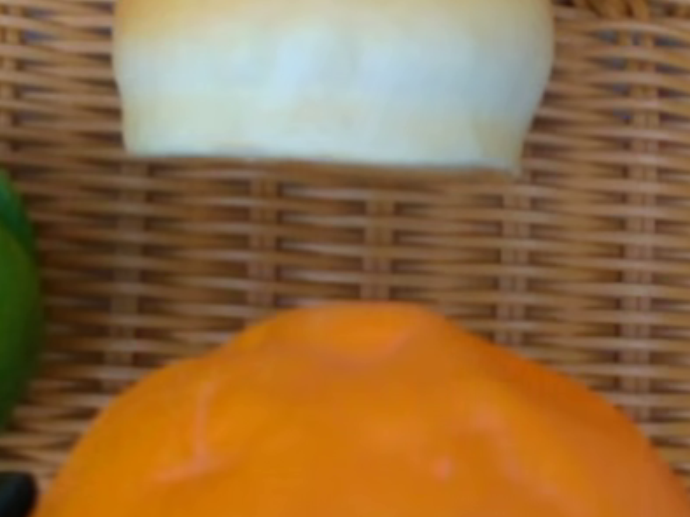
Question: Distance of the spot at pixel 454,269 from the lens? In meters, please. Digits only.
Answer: 0.213

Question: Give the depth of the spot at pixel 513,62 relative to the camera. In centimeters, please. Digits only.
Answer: 15.6

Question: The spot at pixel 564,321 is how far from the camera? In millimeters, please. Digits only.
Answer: 214

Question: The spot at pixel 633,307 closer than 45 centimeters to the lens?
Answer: yep

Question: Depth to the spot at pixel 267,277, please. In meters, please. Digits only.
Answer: 0.208

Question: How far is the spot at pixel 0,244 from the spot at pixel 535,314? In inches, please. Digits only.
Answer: 4.2

